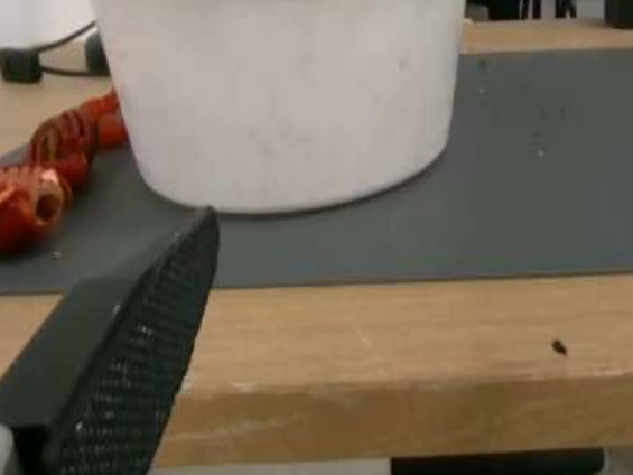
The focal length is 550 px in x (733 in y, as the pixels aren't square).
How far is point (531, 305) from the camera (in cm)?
19.4
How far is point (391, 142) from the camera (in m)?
0.271
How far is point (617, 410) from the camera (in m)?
0.164
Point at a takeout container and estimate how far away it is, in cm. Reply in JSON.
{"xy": [286, 75], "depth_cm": 23.5}
